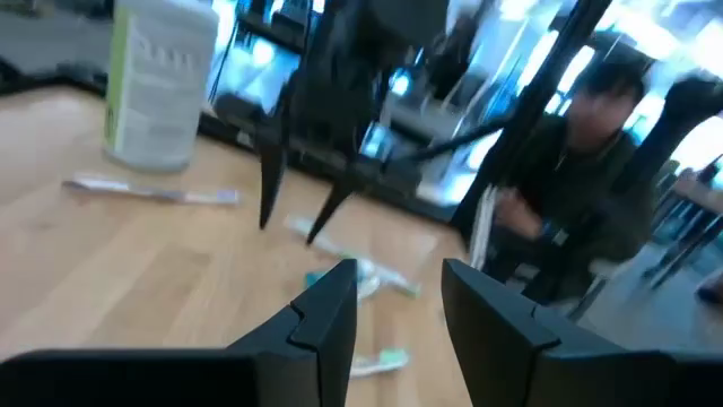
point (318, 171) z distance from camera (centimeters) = 65.5
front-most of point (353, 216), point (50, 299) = point (50, 299)
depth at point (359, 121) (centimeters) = 24.9
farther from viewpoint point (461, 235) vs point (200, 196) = point (461, 235)
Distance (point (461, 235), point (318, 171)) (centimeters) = 29.5
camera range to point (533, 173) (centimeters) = 74.4
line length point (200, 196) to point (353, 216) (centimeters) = 22.9
